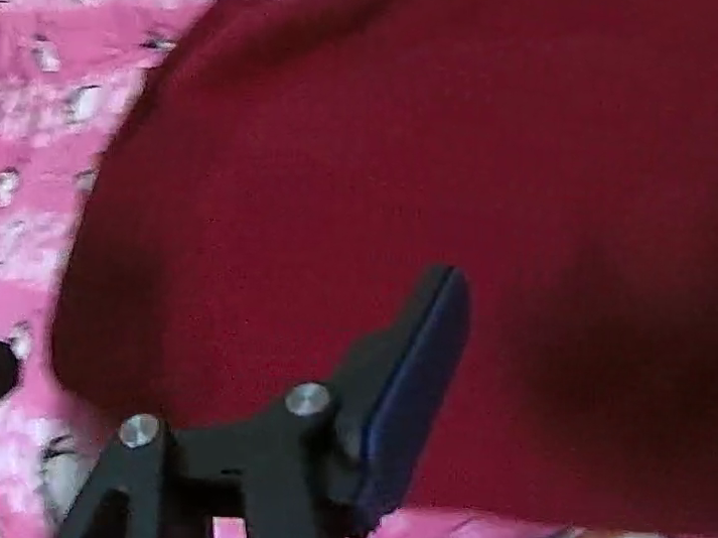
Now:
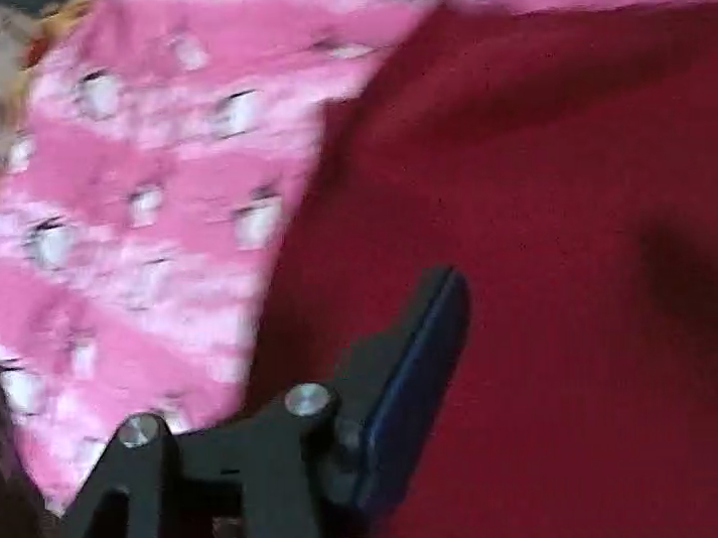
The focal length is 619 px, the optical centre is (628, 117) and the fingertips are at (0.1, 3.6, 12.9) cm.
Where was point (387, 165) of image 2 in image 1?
[185, 124]
